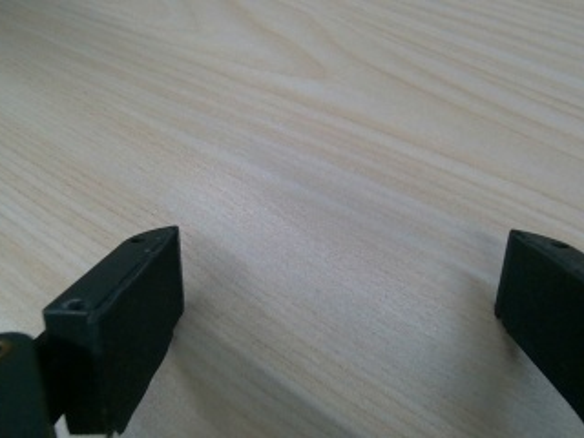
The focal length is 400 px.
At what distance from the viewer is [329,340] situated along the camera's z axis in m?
0.10

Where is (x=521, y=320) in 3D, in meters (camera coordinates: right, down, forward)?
(0.048, 0.021, 0.081)

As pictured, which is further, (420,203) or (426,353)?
(420,203)

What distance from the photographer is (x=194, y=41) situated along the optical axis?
15.4 centimetres

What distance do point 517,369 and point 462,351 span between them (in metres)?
0.01

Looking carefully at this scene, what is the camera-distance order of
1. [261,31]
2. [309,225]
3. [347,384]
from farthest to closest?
[261,31] → [309,225] → [347,384]

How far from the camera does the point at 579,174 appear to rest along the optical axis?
0.12m

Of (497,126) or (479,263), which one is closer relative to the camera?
(479,263)

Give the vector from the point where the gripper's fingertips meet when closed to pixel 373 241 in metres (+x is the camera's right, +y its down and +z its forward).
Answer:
(0.012, 0.000, 0.001)

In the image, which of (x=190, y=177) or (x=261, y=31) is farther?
(x=261, y=31)

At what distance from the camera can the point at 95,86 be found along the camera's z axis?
144 mm

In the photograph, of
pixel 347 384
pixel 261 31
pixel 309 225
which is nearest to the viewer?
pixel 347 384

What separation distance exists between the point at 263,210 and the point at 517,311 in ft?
0.23

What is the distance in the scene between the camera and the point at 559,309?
70 millimetres

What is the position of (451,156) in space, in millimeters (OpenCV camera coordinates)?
(52, -20, 127)

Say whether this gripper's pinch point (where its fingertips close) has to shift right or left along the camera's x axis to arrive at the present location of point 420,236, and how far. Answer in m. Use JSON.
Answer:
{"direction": "right", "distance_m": 0.026}

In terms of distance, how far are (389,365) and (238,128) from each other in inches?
3.41

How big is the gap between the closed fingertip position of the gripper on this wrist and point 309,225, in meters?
0.009

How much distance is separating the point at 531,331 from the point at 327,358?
0.05 meters

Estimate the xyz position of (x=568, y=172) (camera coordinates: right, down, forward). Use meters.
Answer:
(0.088, -0.015, 0.123)

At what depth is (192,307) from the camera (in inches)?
4.16

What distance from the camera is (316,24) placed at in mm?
158

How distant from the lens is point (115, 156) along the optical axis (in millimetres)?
129

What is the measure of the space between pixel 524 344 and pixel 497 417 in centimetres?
2.3

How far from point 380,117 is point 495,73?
0.162ft

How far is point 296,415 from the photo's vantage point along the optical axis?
3.66 inches

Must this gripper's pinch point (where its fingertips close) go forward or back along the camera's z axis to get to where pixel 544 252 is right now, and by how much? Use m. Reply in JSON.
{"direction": "back", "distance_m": 0.038}
